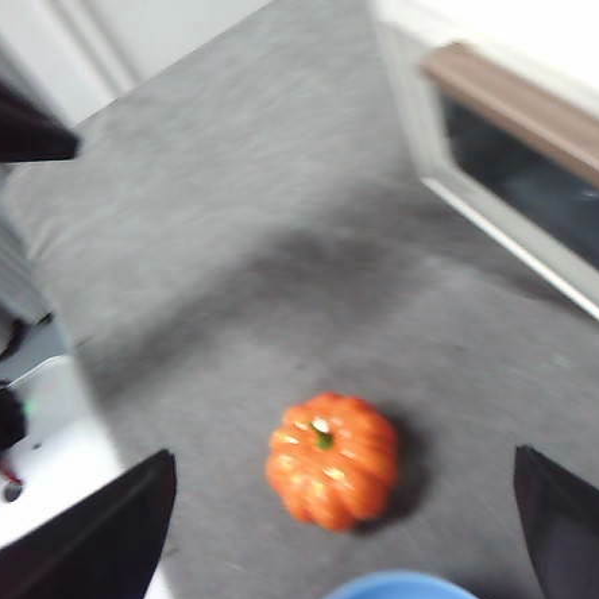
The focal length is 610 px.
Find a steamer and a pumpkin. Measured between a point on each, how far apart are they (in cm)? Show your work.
Steamer: pixel (576, 150), depth: about 25.6 cm
Pumpkin: pixel (331, 466), depth: about 36.5 cm
Gap across the image: about 19.0 cm
Depth gap = 36.5 - 25.6 = 10.9 cm
Total distance = sqrt(gap across the image^2 + depth gap^2) = sqrt(19.0^2 + 10.9^2) = 21.9 cm
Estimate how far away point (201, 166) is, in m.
0.64
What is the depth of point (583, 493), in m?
0.10
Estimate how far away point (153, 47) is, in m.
1.42
